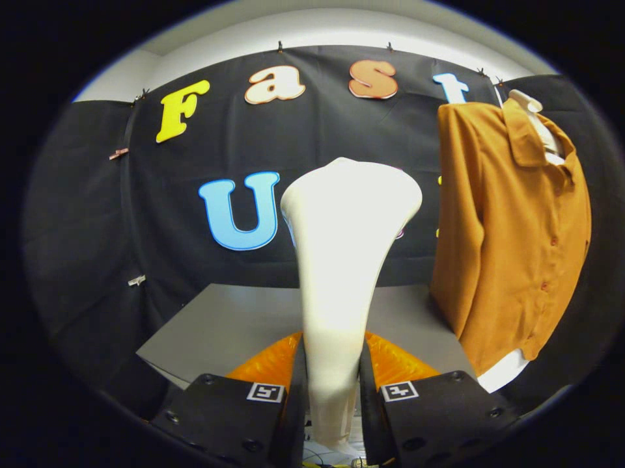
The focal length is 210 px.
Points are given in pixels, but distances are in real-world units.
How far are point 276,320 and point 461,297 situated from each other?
1.057ft

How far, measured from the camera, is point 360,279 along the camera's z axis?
116mm

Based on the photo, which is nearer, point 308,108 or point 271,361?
point 271,361

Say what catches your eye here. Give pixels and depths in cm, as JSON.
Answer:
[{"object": "orange button-up shirt", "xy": [511, 227], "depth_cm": 20.8}, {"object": "garment steamer", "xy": [342, 260], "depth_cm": 11.9}, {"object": "grey counter", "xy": [224, 325], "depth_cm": 35.5}]

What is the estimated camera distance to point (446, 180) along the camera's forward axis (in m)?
0.247

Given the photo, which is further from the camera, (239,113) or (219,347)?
(239,113)

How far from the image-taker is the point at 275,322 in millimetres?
359

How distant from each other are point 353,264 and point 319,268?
0.019 m

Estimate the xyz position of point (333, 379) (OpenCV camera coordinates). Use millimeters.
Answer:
(10, 99, 97)

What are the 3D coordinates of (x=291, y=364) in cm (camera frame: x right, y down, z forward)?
(-1.3, 7.9, 9.3)

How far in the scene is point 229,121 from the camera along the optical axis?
0.688 m

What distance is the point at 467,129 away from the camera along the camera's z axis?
19.9 cm

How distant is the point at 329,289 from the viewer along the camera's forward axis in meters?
0.115

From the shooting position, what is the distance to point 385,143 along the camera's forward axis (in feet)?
2.251

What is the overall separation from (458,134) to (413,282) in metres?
0.753

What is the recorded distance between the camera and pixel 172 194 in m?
0.779

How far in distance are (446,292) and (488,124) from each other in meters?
0.316

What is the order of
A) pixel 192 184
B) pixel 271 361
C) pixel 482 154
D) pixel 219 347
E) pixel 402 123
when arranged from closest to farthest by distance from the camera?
1. pixel 271 361
2. pixel 482 154
3. pixel 219 347
4. pixel 402 123
5. pixel 192 184
